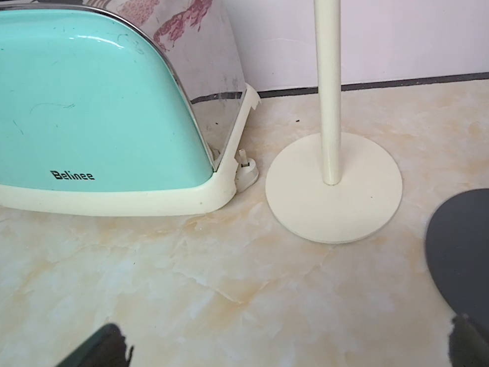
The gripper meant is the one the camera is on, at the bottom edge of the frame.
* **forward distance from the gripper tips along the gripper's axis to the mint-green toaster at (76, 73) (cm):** 17.4
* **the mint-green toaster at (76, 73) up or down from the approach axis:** up
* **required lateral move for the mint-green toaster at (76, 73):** left
